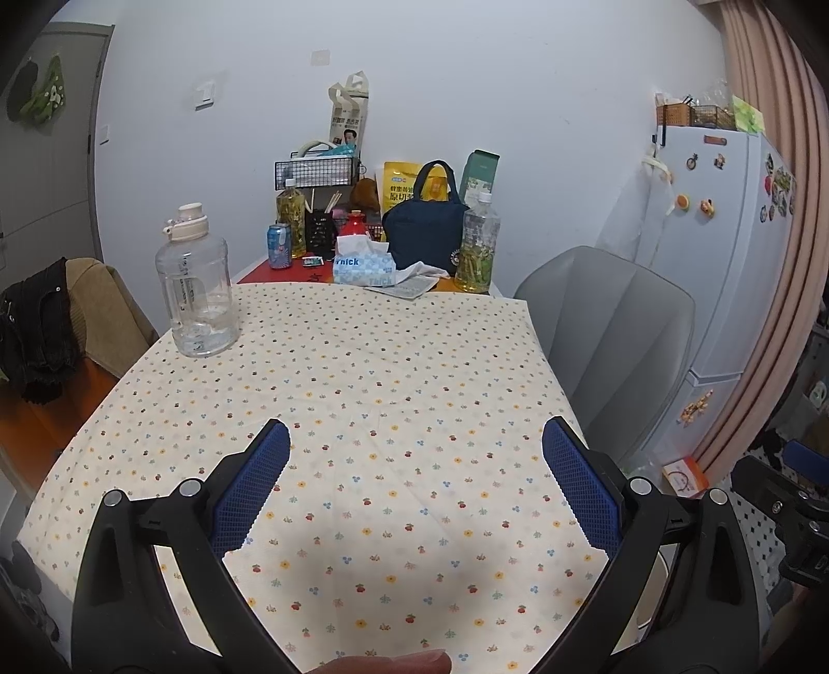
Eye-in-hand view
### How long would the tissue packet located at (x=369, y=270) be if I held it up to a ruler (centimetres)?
Approximately 13.7 centimetres.

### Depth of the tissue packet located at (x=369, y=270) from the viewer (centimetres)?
Looks like 67.9 centimetres.

